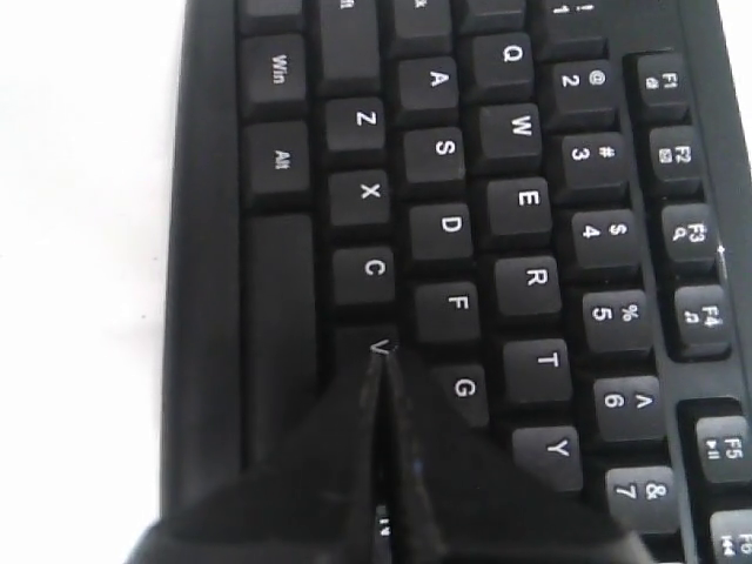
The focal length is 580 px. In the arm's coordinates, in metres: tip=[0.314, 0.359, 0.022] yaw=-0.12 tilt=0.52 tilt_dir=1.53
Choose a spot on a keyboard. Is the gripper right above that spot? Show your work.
Keyboard: at (495, 187)
Going straight down, the gripper lands at: (382, 417)
Error right in the image ≈ 0.026 m
Error up in the image ≈ 0.052 m
Image right, in the arm's axes = (cos(yaw), sin(yaw)) = (cos(-0.12), sin(-0.12)) = (0.993, -0.120)
Image up, in the arm's axes = (-sin(yaw), cos(yaw)) = (0.120, 0.993)
Move = error right · image right + error up · image up = 0.026 · (0.993, -0.120) + 0.052 · (0.120, 0.993) = (0.032, 0.049) m
Goal = tip + move = (0.314, 0.359) + (0.032, 0.049) = (0.346, 0.408) m
Distance to move = √(0.032² + 0.049²) = 0.059 m
Lined up (within 0.02 m)? 0.059 ≥ 0.02, so no
